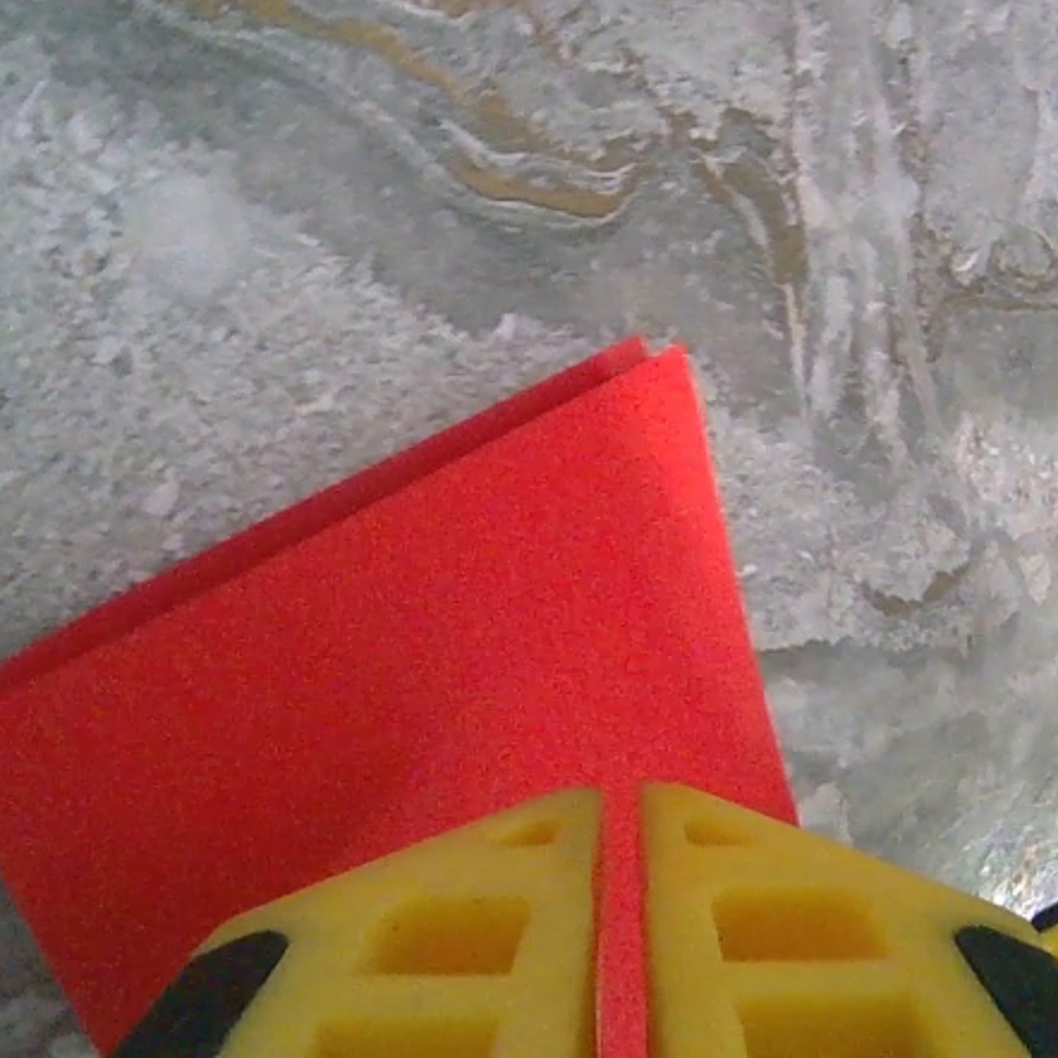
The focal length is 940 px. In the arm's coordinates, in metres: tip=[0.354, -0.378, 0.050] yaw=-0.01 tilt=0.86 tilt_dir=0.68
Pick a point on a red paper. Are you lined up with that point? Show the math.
Red paper: pixel (499, 621)
Spot straight below the gripper: (464, 785)
Error right in the image ≈ 0.005 m
Error up in the image ≈ 0.019 m
Image right, in the arm's axes = (cos(yaw), sin(yaw)) = (cos(-0.01), sin(-0.01)) = (1.000, -0.010)
Image up, in the arm's axes = (-sin(yaw), cos(yaw)) = (0.010, 1.000)
Move = error right * image right + error up * image up = 0.005 * (1.000, -0.010) + 0.019 * (0.010, 1.000) = (0.005, 0.019) m
Goal = tip + move = (0.354, -0.378) + (0.005, 0.019) = (0.359, -0.359) m
Length of the move = sqrt(0.005^2 + 0.019^2) = 0.01965 m
Lined up (within 0.02 m)? 0.01965 < 0.02, so yes
